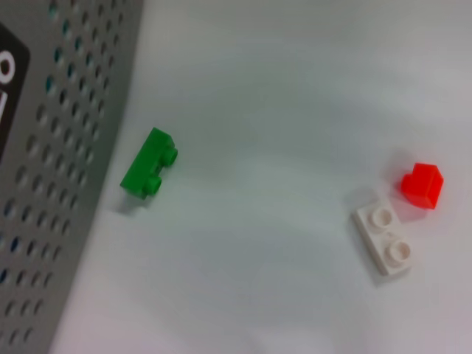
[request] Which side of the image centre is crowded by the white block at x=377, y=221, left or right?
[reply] right
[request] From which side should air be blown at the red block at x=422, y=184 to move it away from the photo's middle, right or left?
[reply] left
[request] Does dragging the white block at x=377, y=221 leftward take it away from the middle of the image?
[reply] no
